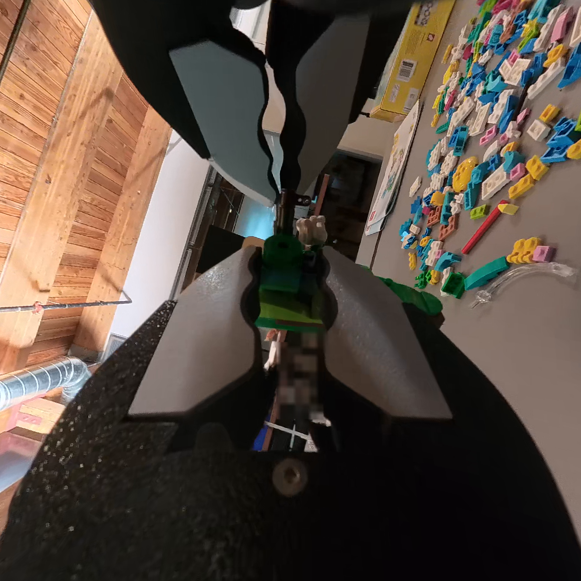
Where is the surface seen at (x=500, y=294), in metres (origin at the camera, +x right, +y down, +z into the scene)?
(0.128, 0.001, 0.183)

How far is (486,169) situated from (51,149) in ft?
11.971

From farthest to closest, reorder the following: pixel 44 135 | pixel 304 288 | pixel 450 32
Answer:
pixel 44 135, pixel 450 32, pixel 304 288

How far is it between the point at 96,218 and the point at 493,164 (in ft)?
14.260

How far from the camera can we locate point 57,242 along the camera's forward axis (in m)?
2.722

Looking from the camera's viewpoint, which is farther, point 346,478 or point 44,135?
point 44,135

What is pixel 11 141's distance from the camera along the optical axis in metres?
2.379

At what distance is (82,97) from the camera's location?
8.824 feet

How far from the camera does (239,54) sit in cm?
8.7

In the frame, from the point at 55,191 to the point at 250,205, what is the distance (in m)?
2.201

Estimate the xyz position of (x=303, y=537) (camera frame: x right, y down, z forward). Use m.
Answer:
(0.002, 0.035, 0.046)

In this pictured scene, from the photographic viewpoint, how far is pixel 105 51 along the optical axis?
269.6 centimetres

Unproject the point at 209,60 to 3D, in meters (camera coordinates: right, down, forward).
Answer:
(-0.024, -0.071, 0.085)

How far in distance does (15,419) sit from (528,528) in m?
3.718

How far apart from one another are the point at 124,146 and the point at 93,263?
1575 millimetres

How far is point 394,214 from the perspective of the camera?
0.467 m

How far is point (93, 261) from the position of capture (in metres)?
3.797

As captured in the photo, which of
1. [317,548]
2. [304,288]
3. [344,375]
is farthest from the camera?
[304,288]

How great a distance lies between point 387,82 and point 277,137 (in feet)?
13.069

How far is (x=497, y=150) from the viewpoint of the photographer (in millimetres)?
219

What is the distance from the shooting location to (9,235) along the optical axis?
2.636 meters

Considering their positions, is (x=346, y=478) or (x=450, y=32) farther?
(x=450, y=32)
